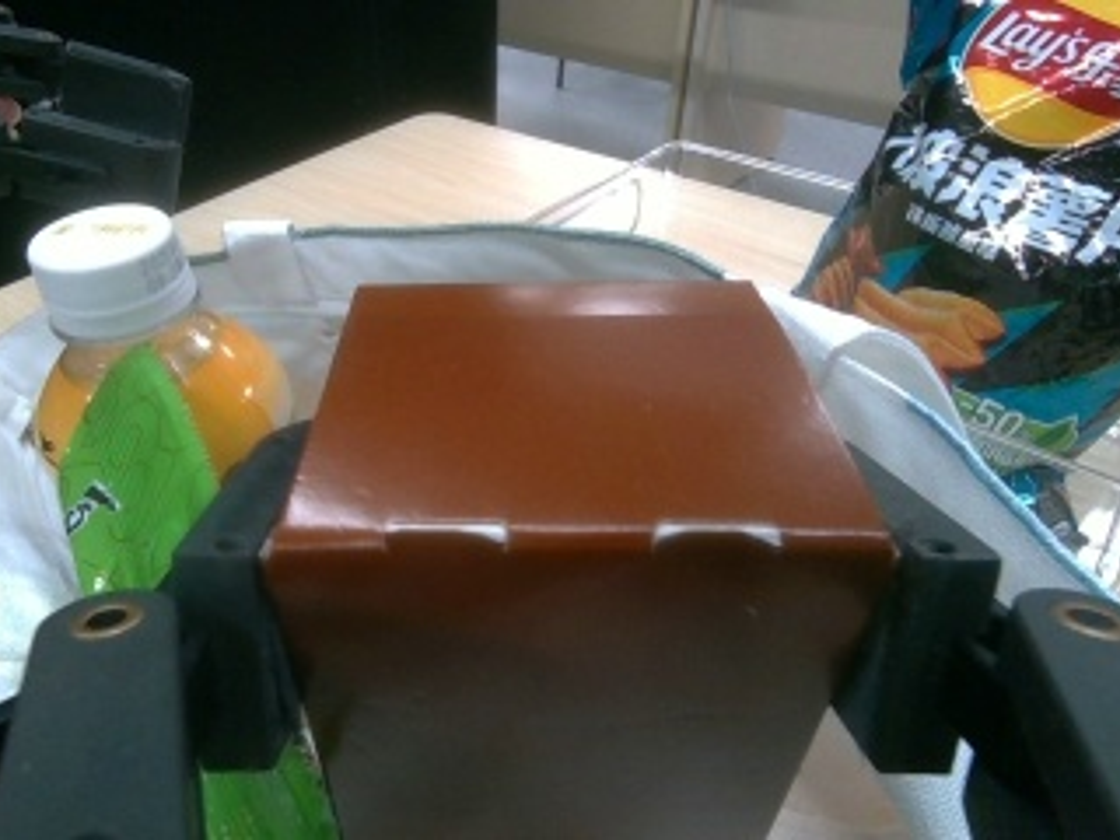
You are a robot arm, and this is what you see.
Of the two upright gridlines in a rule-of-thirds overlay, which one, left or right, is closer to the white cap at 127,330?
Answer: Left
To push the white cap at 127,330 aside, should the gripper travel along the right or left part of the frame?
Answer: Left
